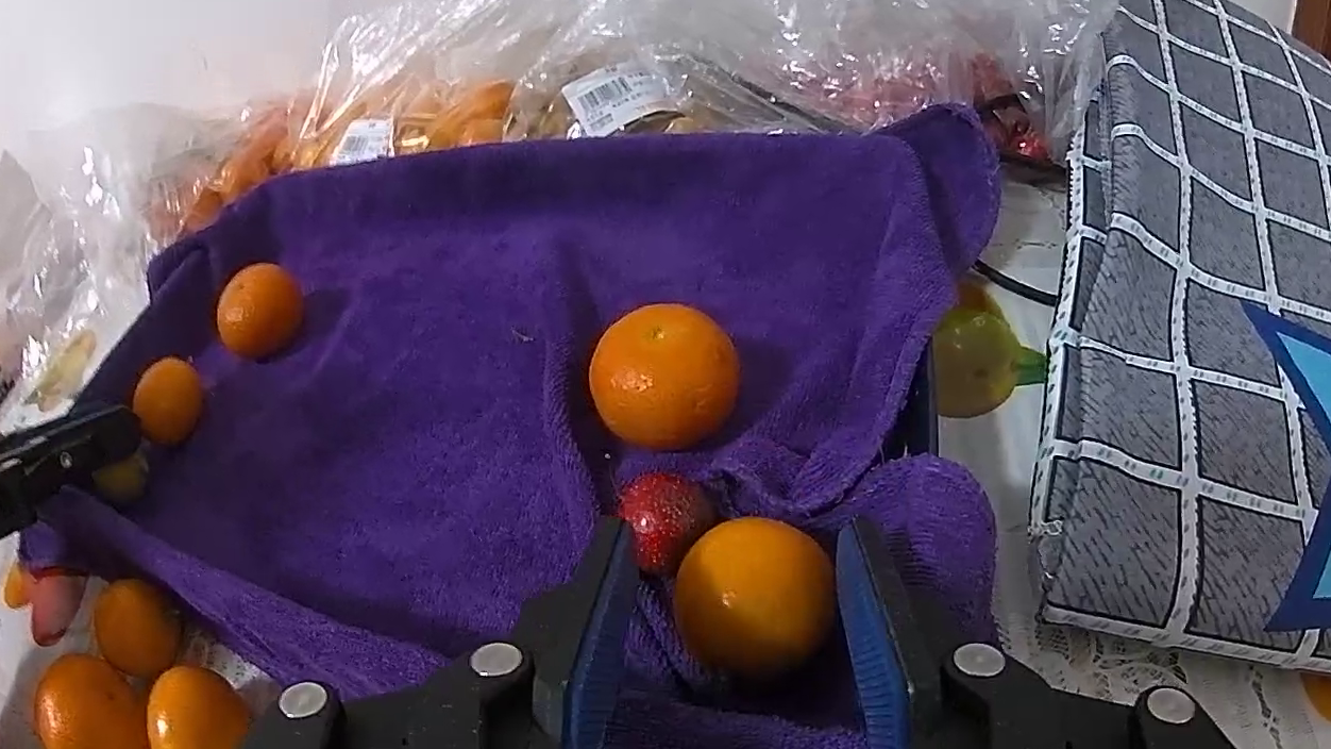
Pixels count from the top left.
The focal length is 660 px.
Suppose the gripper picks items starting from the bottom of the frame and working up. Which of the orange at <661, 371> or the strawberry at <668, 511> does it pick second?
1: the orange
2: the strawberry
1
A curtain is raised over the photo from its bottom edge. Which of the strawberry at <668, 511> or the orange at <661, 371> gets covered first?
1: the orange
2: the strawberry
2
